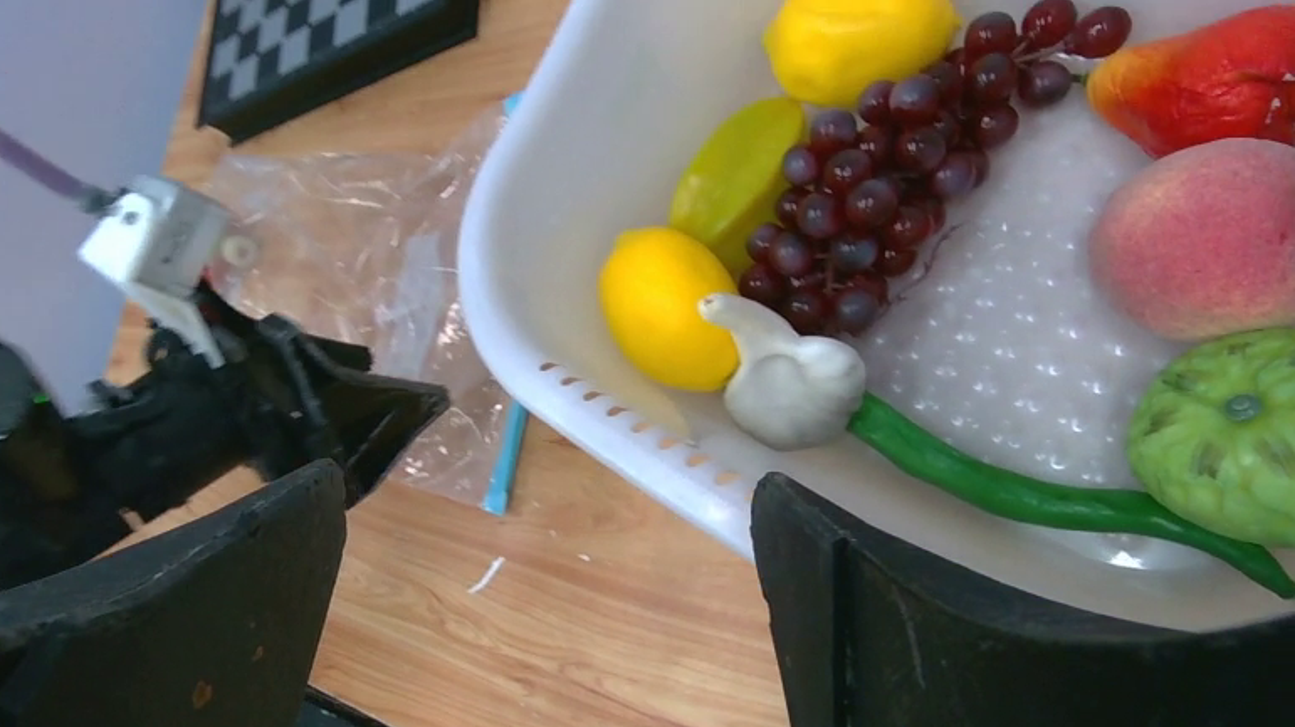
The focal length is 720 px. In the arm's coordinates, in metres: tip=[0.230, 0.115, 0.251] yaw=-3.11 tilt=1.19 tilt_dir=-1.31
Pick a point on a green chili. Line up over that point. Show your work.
Green chili: pixel (1030, 501)
Where the gripper would land: (705, 512)
Gap right in the image ~ 0.090 m
Gap up in the image ~ 0.009 m
Image right, in the arm's axes = (cos(yaw), sin(yaw)) = (cos(-3.11), sin(-3.11)) = (-1.000, -0.032)
Image up, in the arm's axes = (-sin(yaw), cos(yaw)) = (0.032, -1.000)
Move = gap right * image right + gap up * image up = 0.090 * (-1.000, -0.032) + 0.009 * (0.032, -1.000) = (-0.090, -0.012) m
New position = tip + move = (0.230, 0.115) + (-0.090, -0.012) = (0.140, 0.103) m
Distance to move = sqrt((-0.090)**2 + (-0.012)**2) = 0.091 m
Already lined up (within 0.02 m)? 0.091 >= 0.02, so no
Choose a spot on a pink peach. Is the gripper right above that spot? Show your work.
Pink peach: pixel (1188, 244)
Where the gripper would land: (705, 512)
Gap right in the image ~ 0.145 m
Gap up in the image ~ 0.086 m
Image right, in the arm's axes = (cos(yaw), sin(yaw)) = (cos(-3.11), sin(-3.11)) = (-1.000, -0.032)
Image up, in the arm's axes = (-sin(yaw), cos(yaw)) = (0.032, -1.000)
Move = gap right * image right + gap up * image up = 0.145 * (-1.000, -0.032) + 0.086 * (0.032, -1.000) = (-0.142, -0.091) m
New position = tip + move = (0.230, 0.115) + (-0.142, -0.091) = (0.088, 0.024) m
Distance to move = sqrt((-0.142)**2 + (-0.091)**2) = 0.169 m
Lined up (within 0.02 m)? 0.169 >= 0.02, so no
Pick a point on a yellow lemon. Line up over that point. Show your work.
Yellow lemon: pixel (664, 271)
Where the gripper would land: (705, 512)
Gap right in the image ~ -0.038 m
Gap up in the image ~ 0.115 m
Image right, in the arm's axes = (cos(yaw), sin(yaw)) = (cos(-3.11), sin(-3.11)) = (-1.000, -0.032)
Image up, in the arm's axes = (-sin(yaw), cos(yaw)) = (0.032, -1.000)
Move = gap right * image right + gap up * image up = -0.038 * (-1.000, -0.032) + 0.115 * (0.032, -1.000) = (0.042, -0.114) m
New position = tip + move = (0.230, 0.115) + (0.042, -0.114) = (0.272, 0.001) m
Distance to move = sqrt(0.042**2 + (-0.114)**2) = 0.121 m
Already lined up (within 0.02 m)? 0.121 >= 0.02, so no
